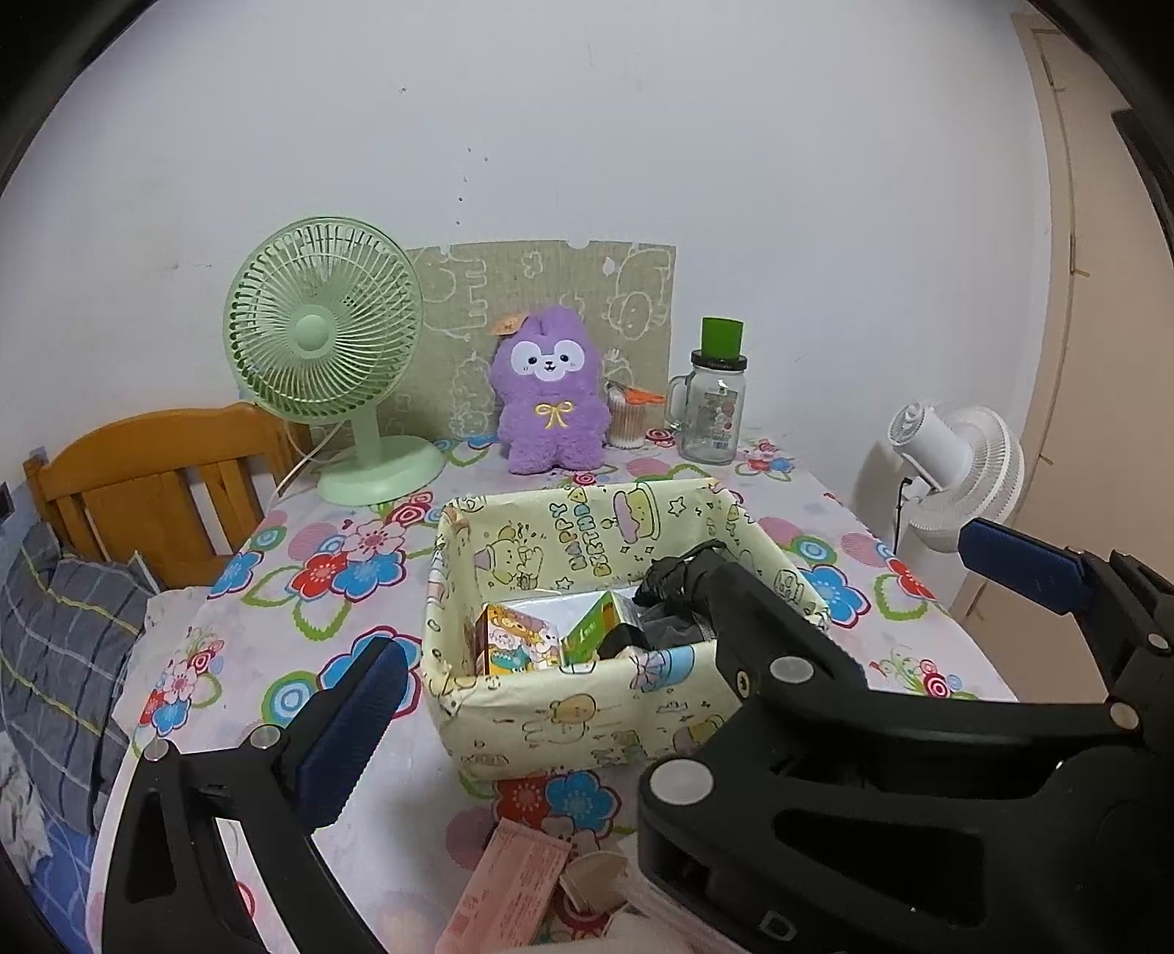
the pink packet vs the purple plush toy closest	The pink packet.
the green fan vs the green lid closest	The green fan.
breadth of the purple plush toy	127 millimeters.
